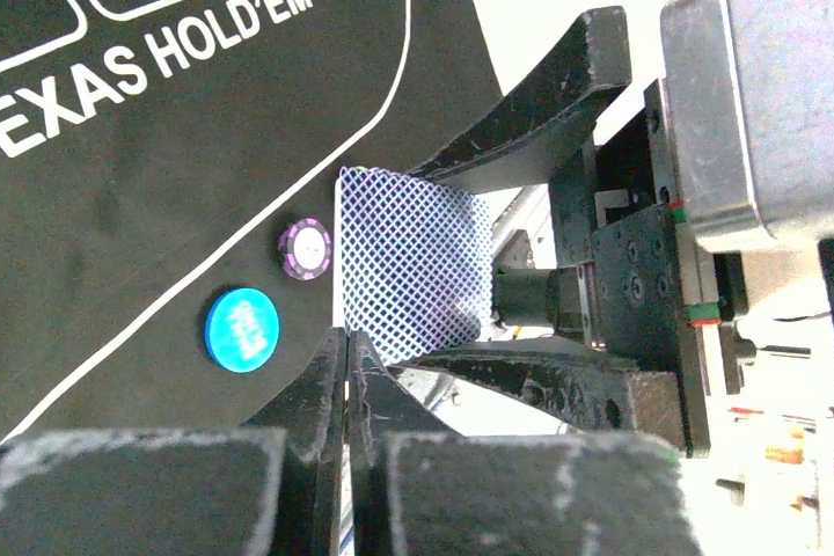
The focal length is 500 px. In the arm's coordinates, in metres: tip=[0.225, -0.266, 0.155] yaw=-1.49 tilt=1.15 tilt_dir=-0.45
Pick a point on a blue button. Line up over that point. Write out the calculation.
Blue button: at (243, 317)
Spot straight below the gripper: (125, 319)
Error right in the picture ≈ 0.068 m
Error up in the picture ≈ -0.002 m
Picture right, in the arm's axes = (cos(yaw), sin(yaw)) = (cos(-1.49), sin(-1.49)) = (0.081, -0.997)
Picture up, in the arm's axes = (-sin(yaw), cos(yaw)) = (0.997, 0.081)
Move = error right × picture right + error up × picture up = 0.068 × (0.081, -0.997) + (-0.002) × (0.997, 0.081) = (0.004, -0.068) m
New position = tip + move = (0.225, -0.266) + (0.004, -0.068) = (0.229, -0.334) m
Length of the move = √(0.004² + (-0.068)²) = 0.068 m
Lined up already (within 0.02 m)? 0.068 ≥ 0.02, so no
